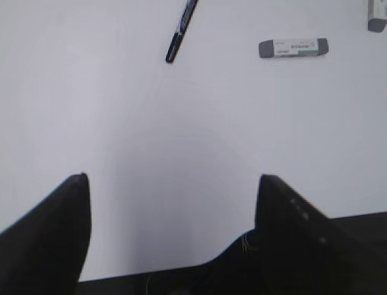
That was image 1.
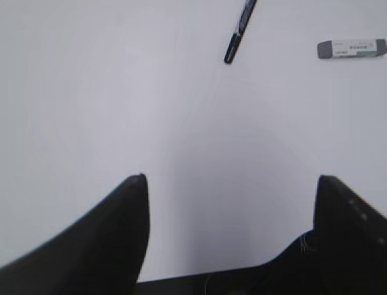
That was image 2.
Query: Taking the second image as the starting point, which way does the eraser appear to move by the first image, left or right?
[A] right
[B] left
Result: B
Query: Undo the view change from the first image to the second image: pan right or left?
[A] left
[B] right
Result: B
